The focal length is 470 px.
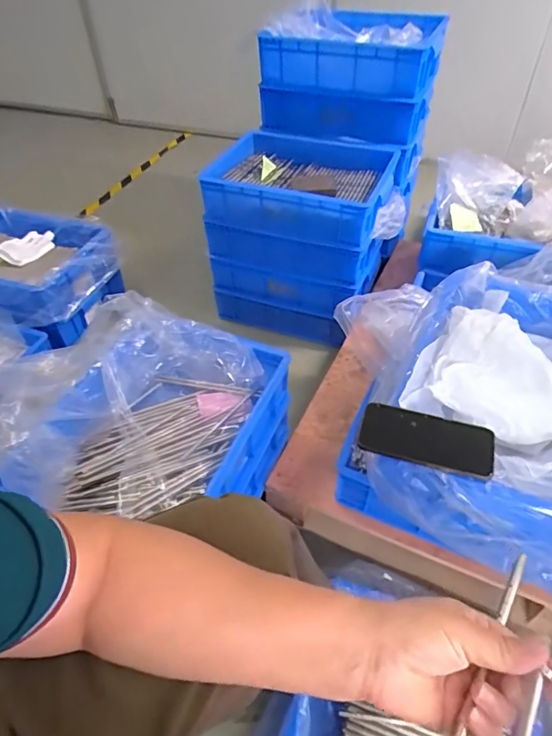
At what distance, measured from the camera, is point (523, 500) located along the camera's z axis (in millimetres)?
548

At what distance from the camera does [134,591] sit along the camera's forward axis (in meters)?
0.33

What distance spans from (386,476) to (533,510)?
0.18 m

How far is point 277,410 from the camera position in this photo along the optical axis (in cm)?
87.0

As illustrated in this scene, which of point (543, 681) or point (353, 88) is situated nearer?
point (543, 681)

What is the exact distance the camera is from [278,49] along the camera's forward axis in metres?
1.07

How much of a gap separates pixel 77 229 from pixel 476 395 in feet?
3.75

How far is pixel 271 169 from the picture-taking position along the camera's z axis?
3.728ft

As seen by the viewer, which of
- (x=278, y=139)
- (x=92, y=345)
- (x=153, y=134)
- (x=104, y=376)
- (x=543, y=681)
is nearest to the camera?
(x=543, y=681)

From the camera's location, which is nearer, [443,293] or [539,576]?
[539,576]

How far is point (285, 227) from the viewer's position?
3.488 feet

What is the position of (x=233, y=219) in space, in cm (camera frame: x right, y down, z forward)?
(-10.0, -34.5, 109.8)

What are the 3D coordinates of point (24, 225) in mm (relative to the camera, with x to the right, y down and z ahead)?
(-747, -423, 1408)

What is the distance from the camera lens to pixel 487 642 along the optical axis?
30.8cm

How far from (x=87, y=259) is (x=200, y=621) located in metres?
1.14

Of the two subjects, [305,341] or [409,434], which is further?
[305,341]

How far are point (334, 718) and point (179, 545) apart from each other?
0.51m

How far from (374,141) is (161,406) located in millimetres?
815

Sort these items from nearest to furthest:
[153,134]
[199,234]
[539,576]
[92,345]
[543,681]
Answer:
[543,681], [539,576], [92,345], [199,234], [153,134]

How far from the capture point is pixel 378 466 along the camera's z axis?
650 millimetres

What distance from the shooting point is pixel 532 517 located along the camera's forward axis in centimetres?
55.1

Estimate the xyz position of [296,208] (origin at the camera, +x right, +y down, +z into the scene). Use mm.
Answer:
(44, -345, 1022)

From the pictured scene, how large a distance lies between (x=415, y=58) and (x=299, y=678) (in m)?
1.11
